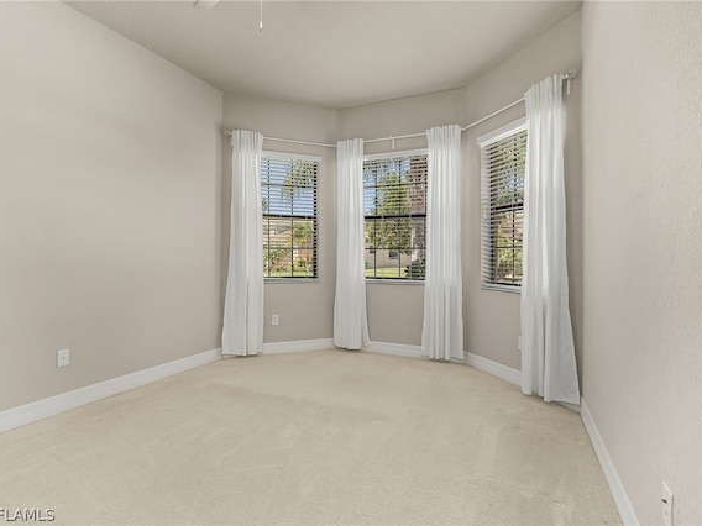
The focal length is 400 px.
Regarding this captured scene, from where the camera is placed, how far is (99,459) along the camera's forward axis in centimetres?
213

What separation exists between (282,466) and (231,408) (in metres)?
0.98

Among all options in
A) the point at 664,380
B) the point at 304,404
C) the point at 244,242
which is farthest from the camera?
the point at 244,242

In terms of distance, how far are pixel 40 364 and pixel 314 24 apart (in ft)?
10.4

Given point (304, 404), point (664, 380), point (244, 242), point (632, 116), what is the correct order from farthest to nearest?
point (244, 242)
point (304, 404)
point (632, 116)
point (664, 380)

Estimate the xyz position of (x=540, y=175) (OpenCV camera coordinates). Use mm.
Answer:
(1458, -670, 3020)

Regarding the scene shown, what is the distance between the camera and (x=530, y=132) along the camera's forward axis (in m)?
3.12

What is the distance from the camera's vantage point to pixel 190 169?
13.3 ft

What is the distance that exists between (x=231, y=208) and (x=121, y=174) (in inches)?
47.0

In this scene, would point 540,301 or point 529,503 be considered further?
point 540,301

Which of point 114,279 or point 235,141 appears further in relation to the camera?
point 235,141

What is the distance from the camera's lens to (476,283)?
4.00m

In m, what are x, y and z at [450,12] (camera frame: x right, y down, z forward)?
(0.73, -1.84, 2.91)

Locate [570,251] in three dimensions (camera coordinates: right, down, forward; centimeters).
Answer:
(162, -9, 290)

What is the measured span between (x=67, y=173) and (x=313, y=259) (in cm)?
254

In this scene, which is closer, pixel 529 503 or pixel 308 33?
pixel 529 503

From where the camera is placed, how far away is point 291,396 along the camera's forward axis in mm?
3128

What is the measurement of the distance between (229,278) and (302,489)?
2.86 m

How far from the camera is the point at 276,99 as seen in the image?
4.58 meters

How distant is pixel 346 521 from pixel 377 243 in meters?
3.33

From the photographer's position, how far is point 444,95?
14.0ft

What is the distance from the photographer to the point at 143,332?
3551 millimetres

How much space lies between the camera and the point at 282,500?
1.77m
